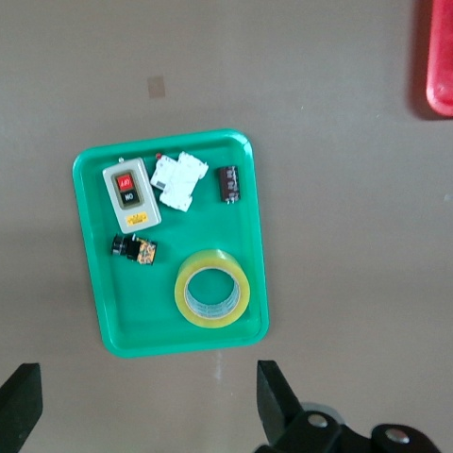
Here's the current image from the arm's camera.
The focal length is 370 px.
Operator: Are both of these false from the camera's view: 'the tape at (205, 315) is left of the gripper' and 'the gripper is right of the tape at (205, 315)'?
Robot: yes
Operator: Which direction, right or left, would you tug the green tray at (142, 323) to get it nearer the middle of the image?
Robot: right
